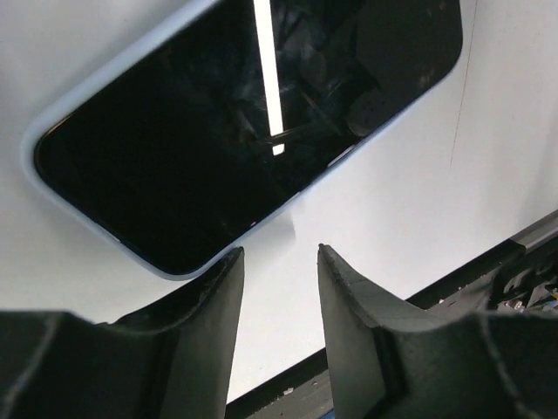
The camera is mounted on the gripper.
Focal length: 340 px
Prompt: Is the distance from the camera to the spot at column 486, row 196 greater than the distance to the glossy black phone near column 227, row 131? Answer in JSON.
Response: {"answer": true}

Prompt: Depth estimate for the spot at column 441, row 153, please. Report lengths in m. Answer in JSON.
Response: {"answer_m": 0.185}

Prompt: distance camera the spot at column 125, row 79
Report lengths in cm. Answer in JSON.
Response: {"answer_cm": 9.7}

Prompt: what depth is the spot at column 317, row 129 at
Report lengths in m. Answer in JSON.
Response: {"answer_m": 0.132}

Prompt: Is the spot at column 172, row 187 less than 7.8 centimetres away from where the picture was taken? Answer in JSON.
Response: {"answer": false}

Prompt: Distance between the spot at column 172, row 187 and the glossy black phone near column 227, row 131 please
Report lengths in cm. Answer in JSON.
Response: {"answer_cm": 2.7}

